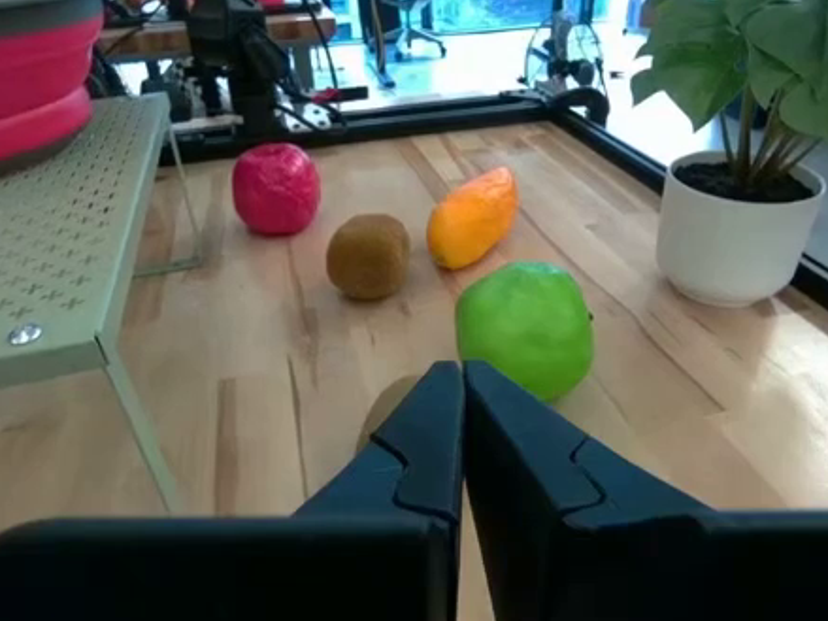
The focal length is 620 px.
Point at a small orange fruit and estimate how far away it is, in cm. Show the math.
Location: (474, 216)
Edges: (458, 187), (488, 248)
Span in pixels = sqrt((488 - 458)^2 + (248 - 187)^2) = 68 px
Physical span: about 5.3 cm
Depth = focal length * physical span / span in pixels = 620 * 5.3 / 68 = 48.3 cm
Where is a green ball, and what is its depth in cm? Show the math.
Location: (523, 321)
Edges: (465, 290), (592, 354)
Span in pixels = sqrt((592 - 465)^2 + (354 - 290)^2) = 142 px
Physical span: about 7.4 cm
Depth = focal length * physical span / span in pixels = 620 * 7.4 / 142 = 32.3 cm
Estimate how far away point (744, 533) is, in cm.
3.5
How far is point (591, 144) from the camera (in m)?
0.700
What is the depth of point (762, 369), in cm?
36.3
